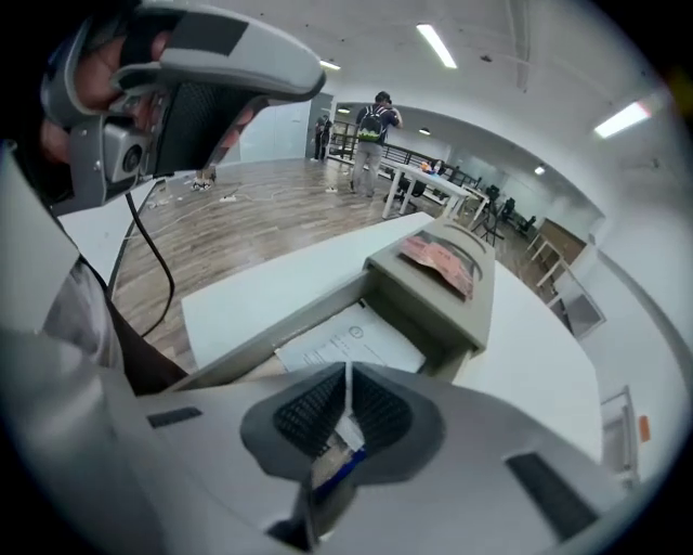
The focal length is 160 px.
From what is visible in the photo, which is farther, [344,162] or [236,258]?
[344,162]

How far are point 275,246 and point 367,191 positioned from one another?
2.06 metres

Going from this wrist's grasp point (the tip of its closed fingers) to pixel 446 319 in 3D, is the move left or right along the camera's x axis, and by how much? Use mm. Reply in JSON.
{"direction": "right", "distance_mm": 78}

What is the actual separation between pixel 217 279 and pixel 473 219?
514.1cm

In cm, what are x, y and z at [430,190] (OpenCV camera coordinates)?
(231.9, -259.2, 399.4)

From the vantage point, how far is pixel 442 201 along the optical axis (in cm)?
356.3

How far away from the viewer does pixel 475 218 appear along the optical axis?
137.06 inches

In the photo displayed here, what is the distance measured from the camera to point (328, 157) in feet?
16.88

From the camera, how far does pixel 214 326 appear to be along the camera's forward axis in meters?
0.13

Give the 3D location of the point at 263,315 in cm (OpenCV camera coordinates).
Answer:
(-8.6, 3.5, 15.3)

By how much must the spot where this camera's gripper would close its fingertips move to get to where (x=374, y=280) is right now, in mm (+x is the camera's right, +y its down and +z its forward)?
(33, -55, 56)

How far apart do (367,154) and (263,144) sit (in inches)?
141.68

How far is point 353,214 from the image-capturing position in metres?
2.12

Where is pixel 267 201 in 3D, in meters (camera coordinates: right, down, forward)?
(-1.107, -1.111, 1.985)

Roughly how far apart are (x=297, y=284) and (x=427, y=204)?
3932 mm

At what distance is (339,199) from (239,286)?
8.426ft

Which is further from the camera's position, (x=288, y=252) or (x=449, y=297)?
(x=288, y=252)

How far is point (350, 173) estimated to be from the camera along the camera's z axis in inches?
150.02

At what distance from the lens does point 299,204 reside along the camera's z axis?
2.05 metres

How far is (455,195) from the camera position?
1.38 meters

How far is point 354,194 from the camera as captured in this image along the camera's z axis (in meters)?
2.68

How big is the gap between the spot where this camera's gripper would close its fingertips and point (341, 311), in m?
0.06

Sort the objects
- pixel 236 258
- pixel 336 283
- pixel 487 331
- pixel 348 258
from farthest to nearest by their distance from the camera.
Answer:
pixel 236 258 → pixel 348 258 → pixel 336 283 → pixel 487 331

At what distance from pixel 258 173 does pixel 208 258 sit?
2.78 meters

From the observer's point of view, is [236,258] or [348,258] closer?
[348,258]

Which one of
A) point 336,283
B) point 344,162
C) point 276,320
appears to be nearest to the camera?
point 276,320
